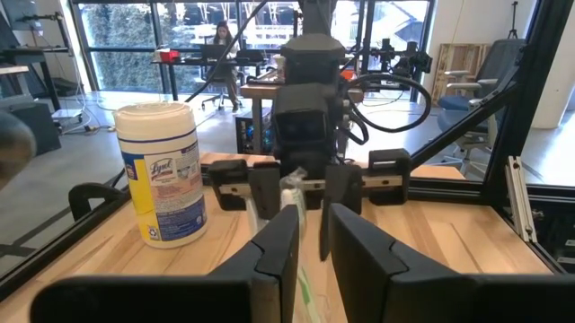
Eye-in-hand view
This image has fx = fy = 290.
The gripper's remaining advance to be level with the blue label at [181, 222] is 0.29 m.
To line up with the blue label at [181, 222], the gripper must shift left.
